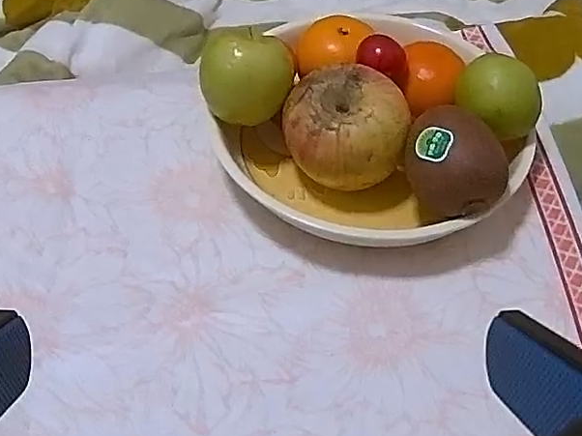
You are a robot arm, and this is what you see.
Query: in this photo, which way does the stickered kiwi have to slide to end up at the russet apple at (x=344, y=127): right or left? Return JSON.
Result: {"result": "left"}
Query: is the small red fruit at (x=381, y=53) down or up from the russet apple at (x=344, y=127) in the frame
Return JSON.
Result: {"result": "up"}
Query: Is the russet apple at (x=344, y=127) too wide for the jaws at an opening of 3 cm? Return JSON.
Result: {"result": true}
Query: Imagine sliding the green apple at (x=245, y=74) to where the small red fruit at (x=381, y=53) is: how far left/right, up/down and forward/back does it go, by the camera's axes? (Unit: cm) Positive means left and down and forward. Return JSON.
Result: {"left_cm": -8.1, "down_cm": -1.5, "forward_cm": 2.0}
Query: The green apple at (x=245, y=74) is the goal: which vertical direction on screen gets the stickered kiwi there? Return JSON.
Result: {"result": "up"}
